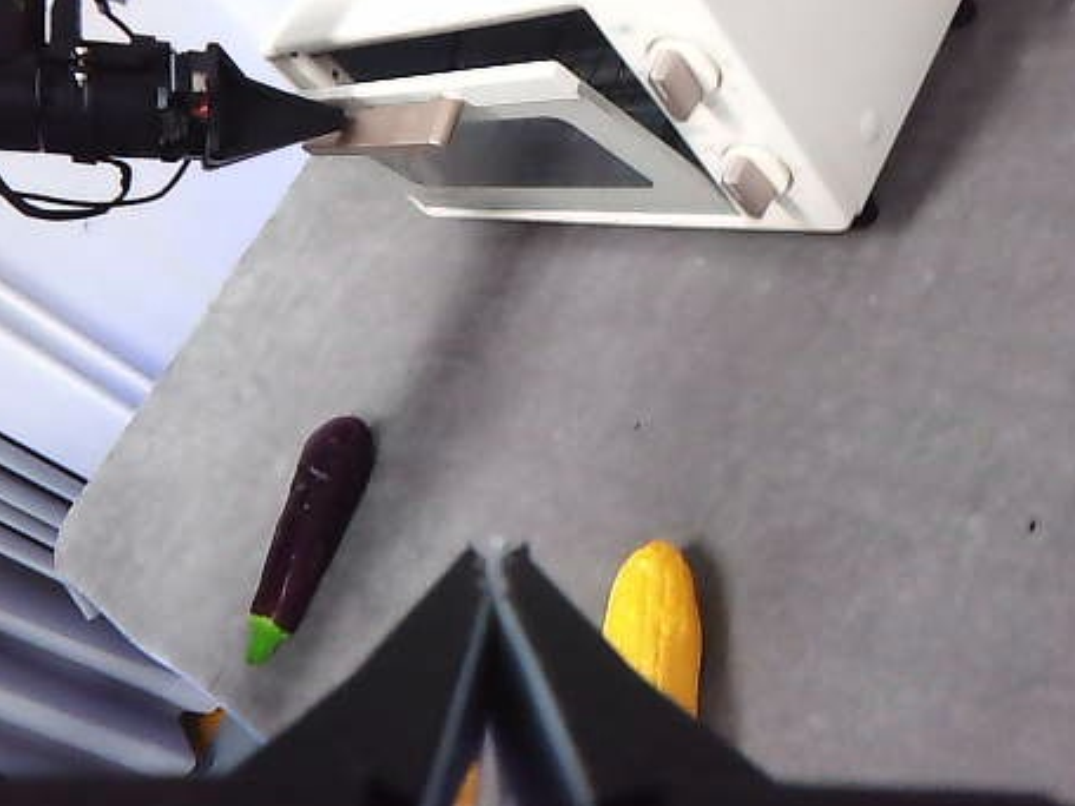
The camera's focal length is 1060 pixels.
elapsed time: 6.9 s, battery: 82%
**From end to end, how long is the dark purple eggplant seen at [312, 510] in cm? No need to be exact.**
The longest side of the dark purple eggplant seen at [312, 510] is approximately 16 cm.

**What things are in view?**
toy eggplant, yellow object, white toaster oven, robot grippers, grey table

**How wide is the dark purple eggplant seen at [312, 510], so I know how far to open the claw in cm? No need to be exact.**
A gripper closing on the dark purple eggplant seen at [312, 510] needs an opening of about 4 cm.

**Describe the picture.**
A black gripper holds the handle of a white toaster oven's partly open door, while a toy eggplant and a long yellow object lie on a grey tabletop near a second gripper.

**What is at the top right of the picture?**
a white toaster oven

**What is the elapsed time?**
6.9 s

